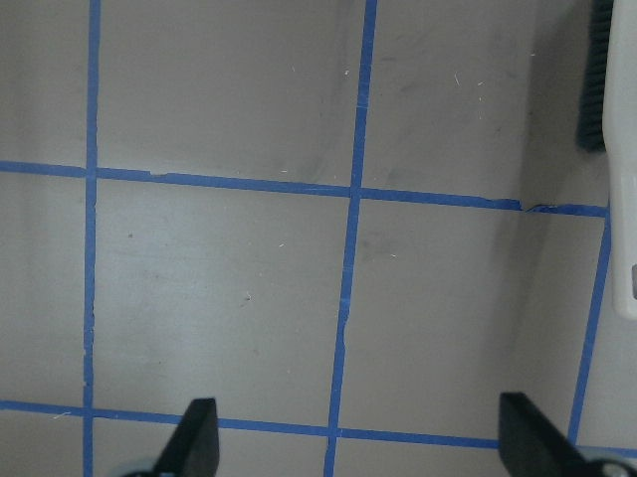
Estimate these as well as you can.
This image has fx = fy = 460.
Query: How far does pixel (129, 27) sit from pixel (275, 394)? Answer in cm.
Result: Approximately 36.5 cm.
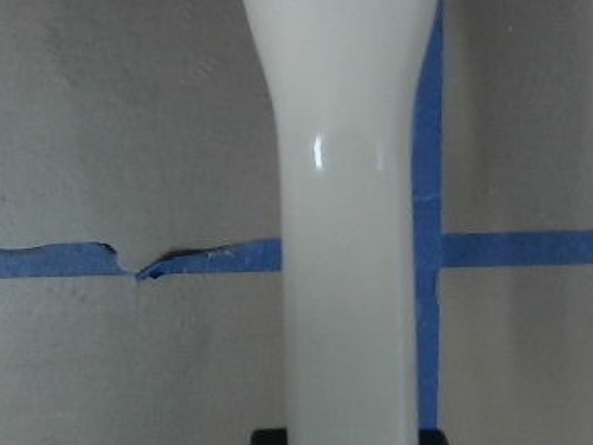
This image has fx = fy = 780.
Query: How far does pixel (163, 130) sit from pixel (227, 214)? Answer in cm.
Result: Approximately 2.8 cm.
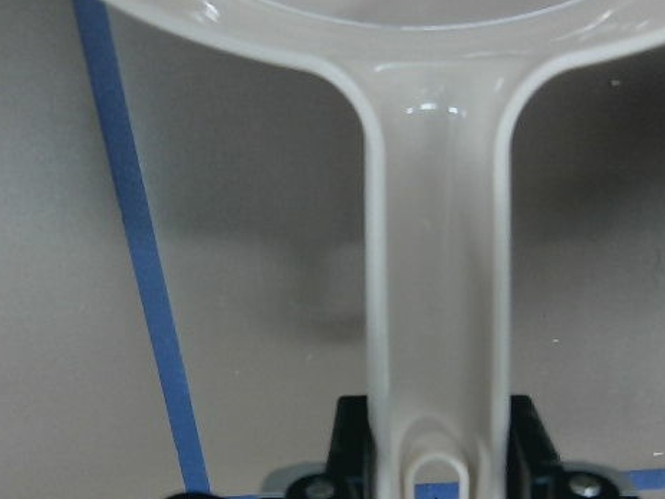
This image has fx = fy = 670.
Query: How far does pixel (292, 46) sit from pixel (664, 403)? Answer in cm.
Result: Approximately 18.4 cm.
